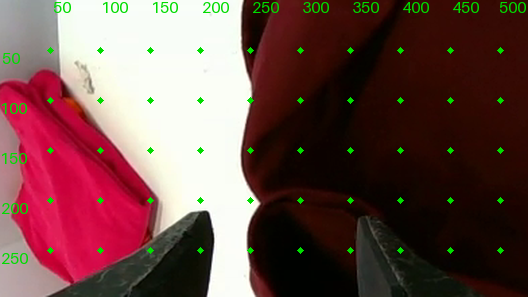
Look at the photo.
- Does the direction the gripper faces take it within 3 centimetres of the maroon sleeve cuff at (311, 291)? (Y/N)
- N
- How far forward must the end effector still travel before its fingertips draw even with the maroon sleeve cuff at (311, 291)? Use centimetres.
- 1.3 centimetres
